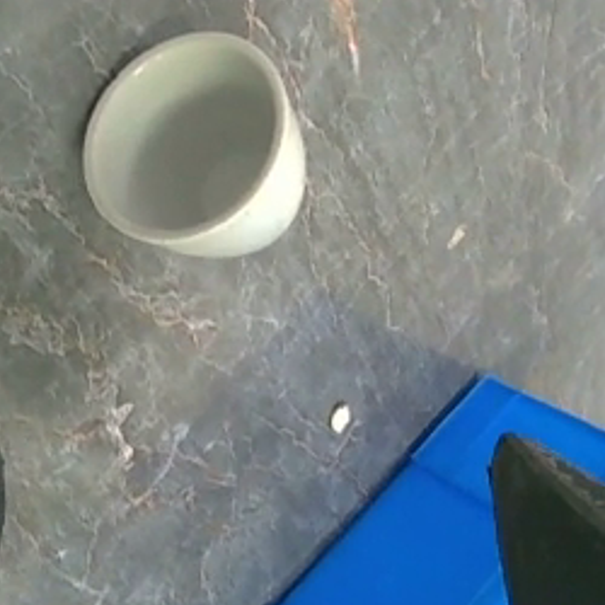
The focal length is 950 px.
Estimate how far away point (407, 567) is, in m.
0.33
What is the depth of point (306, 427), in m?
0.31
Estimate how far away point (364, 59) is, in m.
0.26
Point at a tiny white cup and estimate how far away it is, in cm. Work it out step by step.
Pixel: (194, 143)
Edges: (83, 145), (303, 145)
Span in pixels = 303 - 83 = 220 px
Real span: about 4.7 cm
Depth = focal length * real span / span in pixels = 950 * 4.7 / 220 = 20.3 cm
